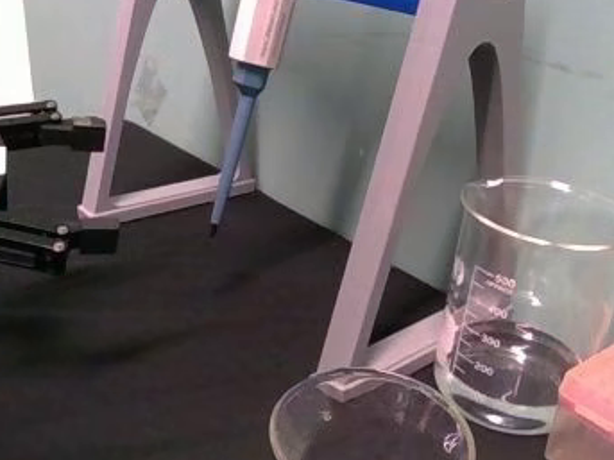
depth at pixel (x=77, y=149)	39 centimeters.
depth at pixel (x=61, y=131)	38 centimeters.
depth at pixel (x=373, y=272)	36 centimeters.
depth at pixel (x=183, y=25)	71 centimeters.
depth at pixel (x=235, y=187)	65 centimeters.
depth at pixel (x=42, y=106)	38 centimeters.
